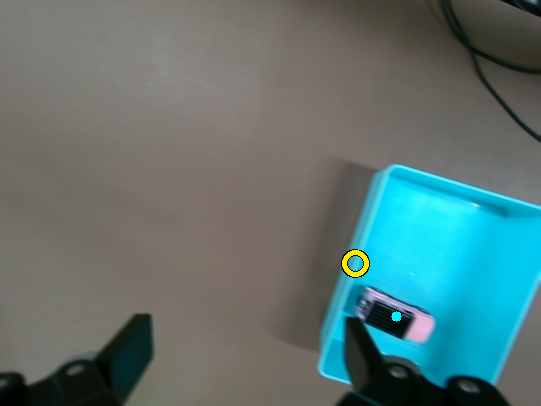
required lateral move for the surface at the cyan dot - right
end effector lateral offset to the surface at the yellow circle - right by 130 millimeters
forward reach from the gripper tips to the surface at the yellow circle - 289 millimeters
